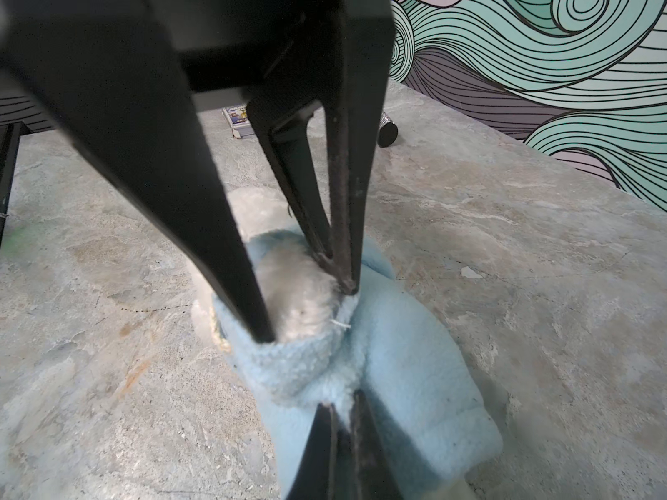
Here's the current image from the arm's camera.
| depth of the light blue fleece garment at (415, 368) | 100 mm |
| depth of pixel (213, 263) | 62 mm |
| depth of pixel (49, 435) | 196 mm |
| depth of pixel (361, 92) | 68 mm |
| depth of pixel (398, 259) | 299 mm |
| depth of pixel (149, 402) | 209 mm |
